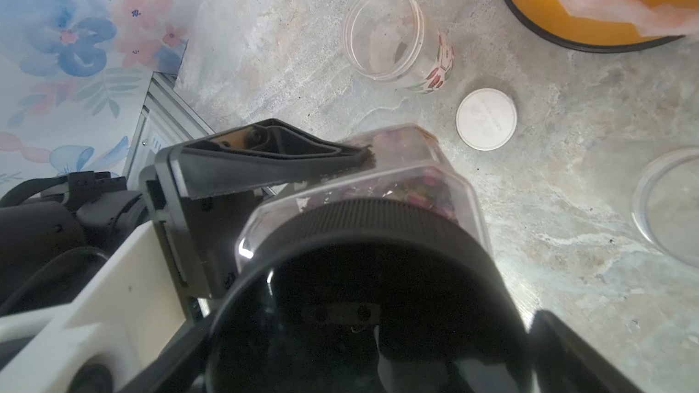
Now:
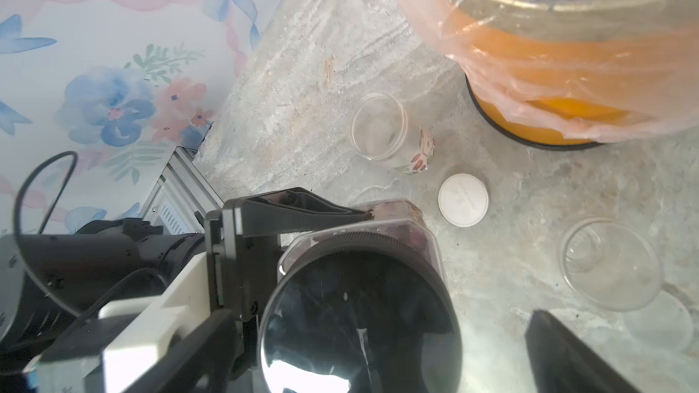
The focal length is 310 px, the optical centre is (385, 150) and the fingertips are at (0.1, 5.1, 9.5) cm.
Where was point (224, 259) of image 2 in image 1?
[174, 228]
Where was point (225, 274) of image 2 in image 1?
[180, 247]
